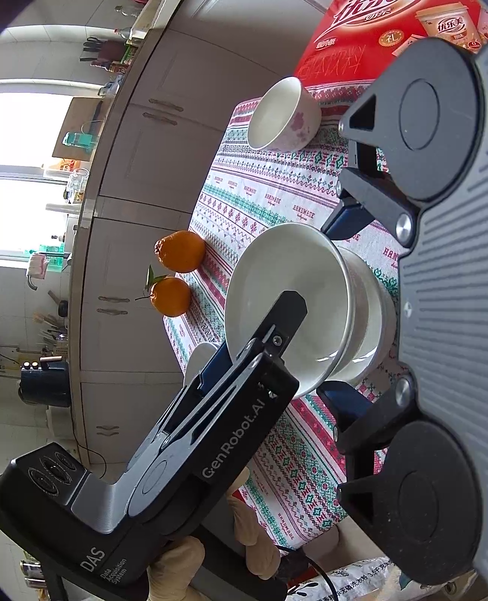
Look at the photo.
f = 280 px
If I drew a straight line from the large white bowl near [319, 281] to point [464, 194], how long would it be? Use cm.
14.4
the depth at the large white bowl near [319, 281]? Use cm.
18.1
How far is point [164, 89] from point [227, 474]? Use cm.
118.5
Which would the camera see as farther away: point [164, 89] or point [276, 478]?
point [164, 89]
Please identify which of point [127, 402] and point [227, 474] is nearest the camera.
point [227, 474]
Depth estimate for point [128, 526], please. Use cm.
7.5
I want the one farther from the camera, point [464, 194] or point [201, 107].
point [201, 107]
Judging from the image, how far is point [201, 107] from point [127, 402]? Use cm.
150.8
